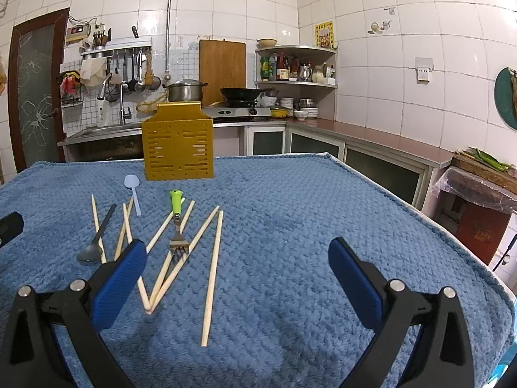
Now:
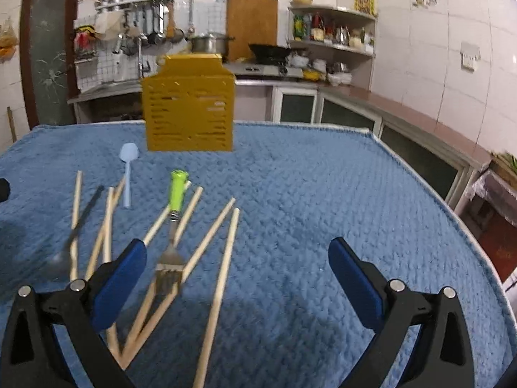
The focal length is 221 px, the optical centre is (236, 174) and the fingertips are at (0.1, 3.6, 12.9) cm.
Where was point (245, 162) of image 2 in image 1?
[224, 184]
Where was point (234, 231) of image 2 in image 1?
[221, 223]
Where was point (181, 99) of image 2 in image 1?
[172, 138]
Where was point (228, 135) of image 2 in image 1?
[210, 165]
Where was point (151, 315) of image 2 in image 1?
[168, 275]
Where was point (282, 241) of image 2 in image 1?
[256, 227]
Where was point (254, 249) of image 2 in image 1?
[236, 233]
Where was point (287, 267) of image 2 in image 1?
[261, 241]
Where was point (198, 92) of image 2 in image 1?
[185, 132]
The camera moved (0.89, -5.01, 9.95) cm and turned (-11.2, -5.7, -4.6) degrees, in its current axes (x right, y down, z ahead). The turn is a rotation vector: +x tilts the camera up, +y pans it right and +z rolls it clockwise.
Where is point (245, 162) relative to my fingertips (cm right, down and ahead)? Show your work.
In image 1: (224, 184)
Lens distortion: small
With the camera's turn undone = (224, 184) rotated by (11.2, 5.7, 4.6) degrees = (247, 140)
Shift in y = 140 - 162 = -22 px
Pixels from centre = 140 - 174 = -34 px
Depth = (focal length * move down - pixels from centre * move ahead) / shift = (221 * (-5.01) - (-34) * 9.95) / (-22) = (-1107.21 - (-338.3)) / (-22) = -768.91 / (-22) = 35.0 cm
Right of the camera = (x - centre x) * depth / focal length = (245 - 236) * 35.0 / 221 = 1.4 cm
Down from the camera = (y - centre y) * depth / focal length = (162 - 174) * 35.0 / 221 = -1.9 cm
Offset = (right, down, depth) - fingertips = (1.4, -1.9, 35.0) - (0.1, 3.6, 12.9) = (1.3, -5.5, 22.1) cm
Between the fingers? no
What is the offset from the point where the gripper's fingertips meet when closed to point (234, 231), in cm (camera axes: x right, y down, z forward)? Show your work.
In image 1: (221, 223)
Lens distortion: small
With the camera's turn undone = (221, 223) rotated by (11.2, 5.7, 4.6) degrees = (241, 179)
Shift in y = 179 - 231 = -52 px
Pixels from centre = 179 - 174 = 5 px
Depth = (focal length * move down - pixels from centre * move ahead) / shift = (221 * (-5.01) - 5 * 9.95) / (-52) = (-1107.21 - 49.75) / (-52) = -1156.96 / (-52) = 22.2 cm
Right of the camera = (x - centre x) * depth / focal length = (234 - 236) * 22.2 / 221 = -0.2 cm
Down from the camera = (y - centre y) * depth / focal length = (231 - 174) * 22.2 / 221 = 5.7 cm
Offset = (right, down, depth) - fingertips = (-0.2, 5.7, 22.2) - (0.1, 3.6, 12.9) = (-0.3, 2.1, 9.3) cm
Between the fingers? no
